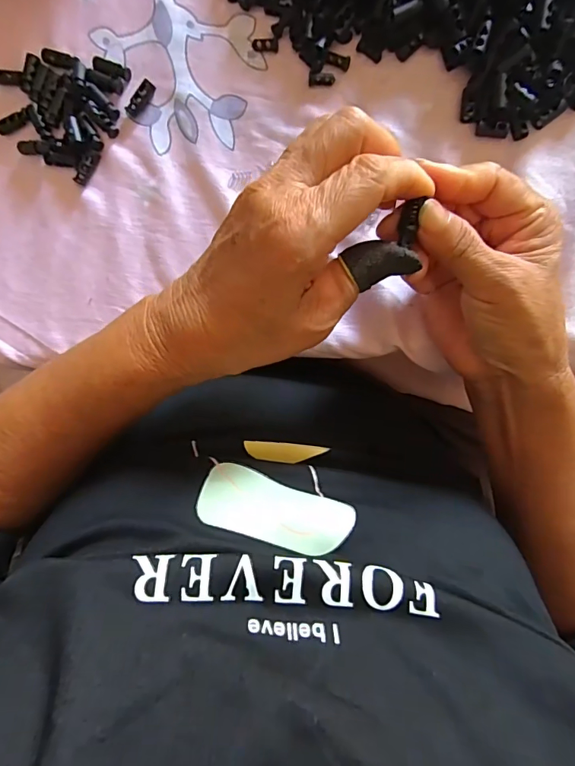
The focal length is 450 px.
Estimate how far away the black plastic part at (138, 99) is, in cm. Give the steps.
Edge pixels: (152, 83), (129, 117)
Real size ≈ 2.8 cm
Apparent size = sqrt((152 - 129)^2 + (117 - 83)^2) = 41 px
Depth = focal length * real size / apparent size = 450 * 2.8 / 41 = 30.7 cm
